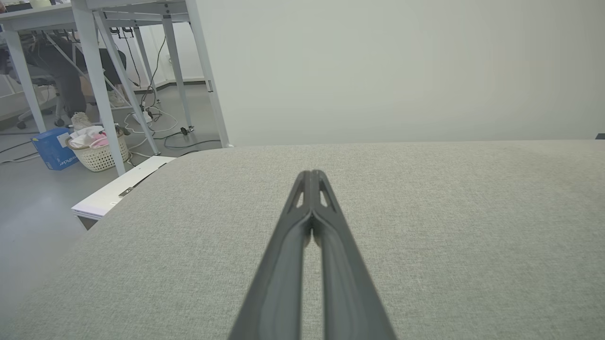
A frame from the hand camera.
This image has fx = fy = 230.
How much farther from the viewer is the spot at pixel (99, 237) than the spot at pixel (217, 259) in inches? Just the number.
1.9
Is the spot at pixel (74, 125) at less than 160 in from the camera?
yes
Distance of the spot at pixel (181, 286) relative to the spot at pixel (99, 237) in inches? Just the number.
6.8
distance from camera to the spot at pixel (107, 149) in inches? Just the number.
47.3
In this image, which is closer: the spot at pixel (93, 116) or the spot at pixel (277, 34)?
spot at pixel (277, 34)
